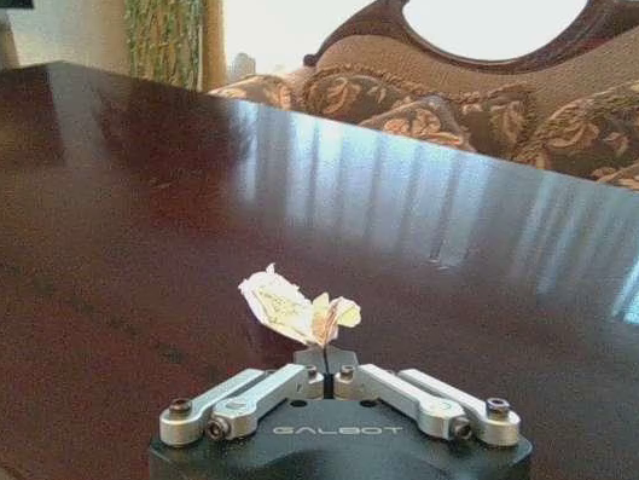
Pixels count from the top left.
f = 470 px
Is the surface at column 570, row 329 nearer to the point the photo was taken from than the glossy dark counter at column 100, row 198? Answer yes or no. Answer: yes
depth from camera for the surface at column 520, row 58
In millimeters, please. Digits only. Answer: 1526
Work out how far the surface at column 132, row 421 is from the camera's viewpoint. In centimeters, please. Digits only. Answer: 17.3
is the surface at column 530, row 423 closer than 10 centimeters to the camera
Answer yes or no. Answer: no
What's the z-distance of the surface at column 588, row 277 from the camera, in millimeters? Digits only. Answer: 295
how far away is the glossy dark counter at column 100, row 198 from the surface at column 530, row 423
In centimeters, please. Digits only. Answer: 28.6
